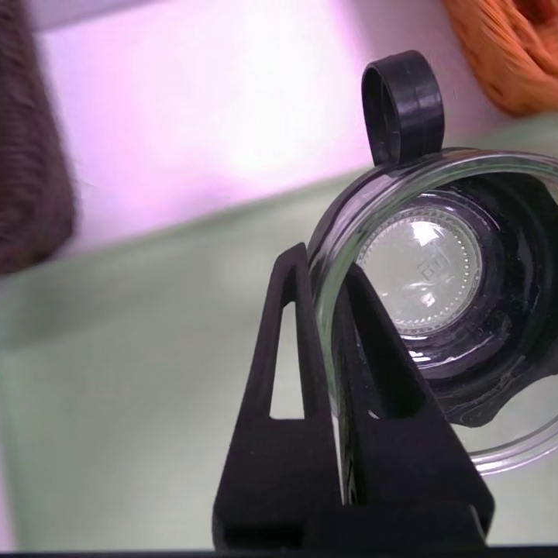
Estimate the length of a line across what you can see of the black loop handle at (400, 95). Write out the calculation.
Physical span ≈ 2.4 cm
Edges: (392, 56), (413, 159)
Span in pixels = √((413 − 392)² + (159 − 56)²) = 105 px
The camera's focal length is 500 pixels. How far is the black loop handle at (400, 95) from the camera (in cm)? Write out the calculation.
Distance = focal length × physical span ÷ span in pixels = 500 × 2.4 ÷ 105 = 11.4 cm
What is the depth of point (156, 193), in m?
0.312
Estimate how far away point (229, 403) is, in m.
0.277
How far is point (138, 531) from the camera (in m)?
0.262
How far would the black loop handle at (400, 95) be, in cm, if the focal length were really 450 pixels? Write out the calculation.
Distance = focal length × physical span ÷ span in pixels = 450 × 2.4 ÷ 105 = 10.3 cm
